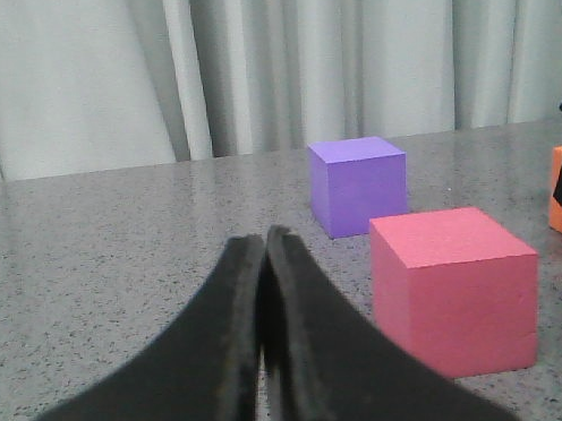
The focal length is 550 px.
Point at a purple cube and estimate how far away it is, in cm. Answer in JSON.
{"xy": [356, 173], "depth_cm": 40.9}
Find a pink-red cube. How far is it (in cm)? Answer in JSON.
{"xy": [454, 278], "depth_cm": 24.6}
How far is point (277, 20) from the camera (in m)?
0.669
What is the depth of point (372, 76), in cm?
70.2
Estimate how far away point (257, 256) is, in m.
0.109
